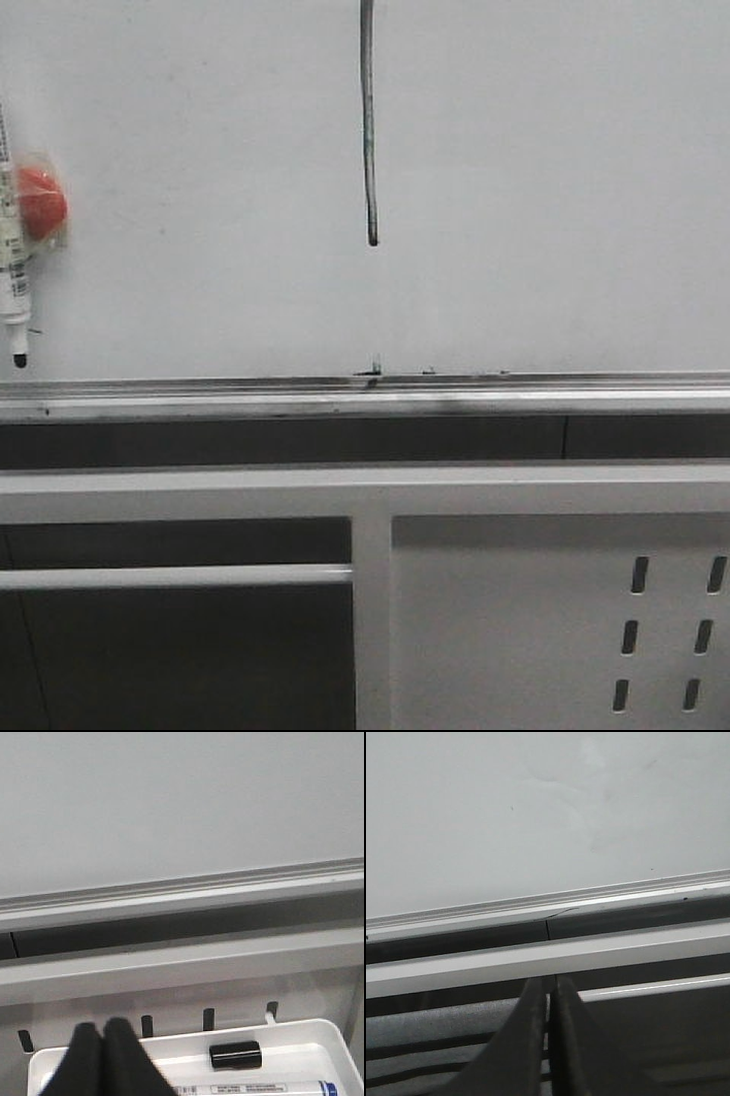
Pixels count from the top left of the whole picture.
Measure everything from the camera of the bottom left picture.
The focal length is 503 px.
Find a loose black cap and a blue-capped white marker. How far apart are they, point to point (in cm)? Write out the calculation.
Loose black cap: at (234, 1054), depth ~ 36.7 cm
Blue-capped white marker: at (268, 1094), depth ~ 34.9 cm
Difference in the image plane ~ 2.9 cm
Depth difference = 36.7 - 34.9 = 1.8 cm
Distance = sqrt(difference in the image plane**2 + depth difference**2) = sqrt(2.9**2 + 1.8**2) = 3.4 cm
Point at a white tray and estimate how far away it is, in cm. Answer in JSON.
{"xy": [335, 1048], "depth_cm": 37.0}
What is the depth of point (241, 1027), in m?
0.38
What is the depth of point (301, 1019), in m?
0.38
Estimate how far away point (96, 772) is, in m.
0.27
